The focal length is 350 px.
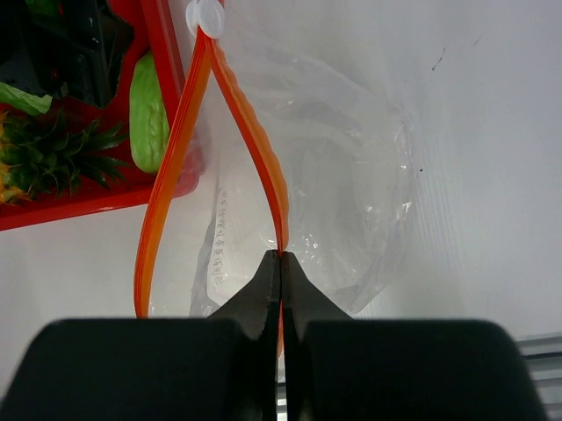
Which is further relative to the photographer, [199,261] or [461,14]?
[199,261]

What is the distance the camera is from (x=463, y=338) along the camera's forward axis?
1.31 inches

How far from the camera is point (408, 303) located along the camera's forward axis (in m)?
0.377

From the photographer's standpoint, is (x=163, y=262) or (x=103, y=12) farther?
(x=163, y=262)

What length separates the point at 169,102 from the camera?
0.975 ft

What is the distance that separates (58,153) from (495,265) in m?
0.453

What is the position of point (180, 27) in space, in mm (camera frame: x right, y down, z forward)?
(-109, -197, 358)

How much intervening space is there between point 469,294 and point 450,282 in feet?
0.079

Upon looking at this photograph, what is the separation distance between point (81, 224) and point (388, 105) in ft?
1.246

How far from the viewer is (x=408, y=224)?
1.189ft

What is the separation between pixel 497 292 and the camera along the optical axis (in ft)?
1.190

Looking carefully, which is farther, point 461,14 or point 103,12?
point 461,14

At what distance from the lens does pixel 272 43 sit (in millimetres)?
350

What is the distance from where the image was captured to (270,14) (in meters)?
0.345

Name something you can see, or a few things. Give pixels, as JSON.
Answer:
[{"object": "clear bag", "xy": [351, 175]}]

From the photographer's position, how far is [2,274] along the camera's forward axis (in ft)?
1.459

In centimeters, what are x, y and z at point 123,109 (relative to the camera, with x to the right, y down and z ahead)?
(-17.5, -11.4, 37.1)

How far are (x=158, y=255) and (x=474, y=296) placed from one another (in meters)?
0.359
